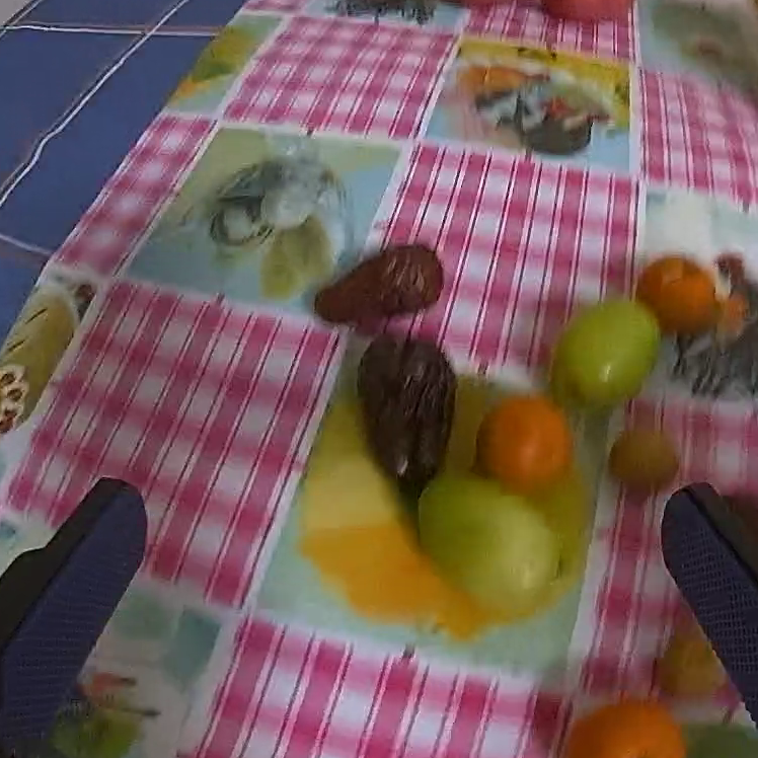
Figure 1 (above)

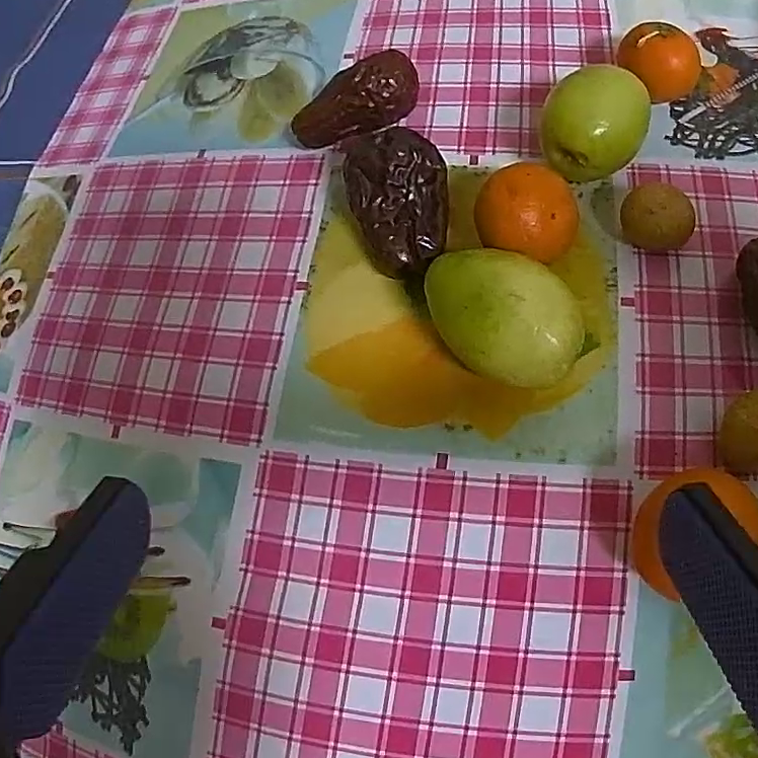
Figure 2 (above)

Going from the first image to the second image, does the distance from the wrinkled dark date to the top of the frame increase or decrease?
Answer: decrease
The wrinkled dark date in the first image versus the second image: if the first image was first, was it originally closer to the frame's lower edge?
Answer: yes
